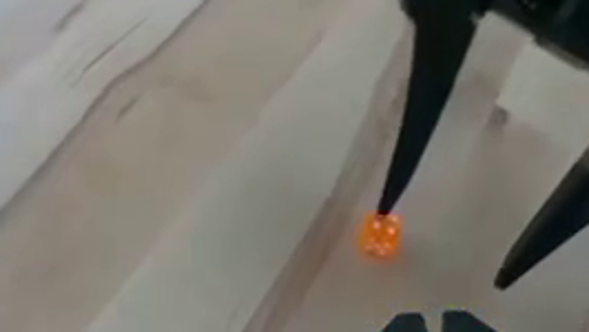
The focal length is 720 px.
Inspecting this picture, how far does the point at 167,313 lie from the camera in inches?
9.90

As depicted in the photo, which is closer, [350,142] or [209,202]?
[209,202]

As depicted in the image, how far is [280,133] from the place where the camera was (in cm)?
31.0

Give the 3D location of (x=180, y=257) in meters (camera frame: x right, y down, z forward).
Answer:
(-0.041, 0.034, 0.265)

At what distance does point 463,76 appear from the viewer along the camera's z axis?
0.356 m

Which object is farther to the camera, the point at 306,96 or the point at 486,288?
the point at 306,96

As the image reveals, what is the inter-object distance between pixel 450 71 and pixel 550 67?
16.4cm

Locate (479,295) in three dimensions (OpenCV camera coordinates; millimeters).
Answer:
(74, 52, 279)

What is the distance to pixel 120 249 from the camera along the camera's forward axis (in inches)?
10.38

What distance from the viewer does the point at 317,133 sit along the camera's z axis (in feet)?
1.031

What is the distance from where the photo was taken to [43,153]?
28.2 centimetres

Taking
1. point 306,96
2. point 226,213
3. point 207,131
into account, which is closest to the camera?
point 226,213

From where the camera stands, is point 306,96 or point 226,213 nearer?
point 226,213

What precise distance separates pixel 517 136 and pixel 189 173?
15.6 cm

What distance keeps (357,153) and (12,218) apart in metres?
0.137

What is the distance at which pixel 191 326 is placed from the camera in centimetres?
25.0

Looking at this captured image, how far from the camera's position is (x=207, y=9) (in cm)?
34.8

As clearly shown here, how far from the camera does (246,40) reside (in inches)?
13.38

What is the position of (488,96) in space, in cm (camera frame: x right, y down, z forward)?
(9.6, -3.4, 35.1)

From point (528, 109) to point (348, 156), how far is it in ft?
0.341

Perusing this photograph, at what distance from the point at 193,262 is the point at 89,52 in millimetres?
110

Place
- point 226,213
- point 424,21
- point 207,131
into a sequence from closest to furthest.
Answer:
point 424,21, point 226,213, point 207,131

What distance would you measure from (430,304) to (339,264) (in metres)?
0.038
